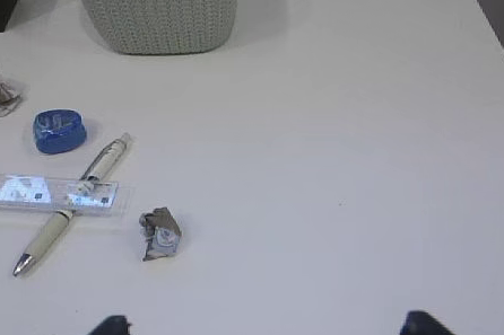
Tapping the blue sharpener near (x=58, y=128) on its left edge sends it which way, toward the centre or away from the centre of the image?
toward the centre
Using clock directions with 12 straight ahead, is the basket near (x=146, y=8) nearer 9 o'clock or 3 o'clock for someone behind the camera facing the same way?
9 o'clock
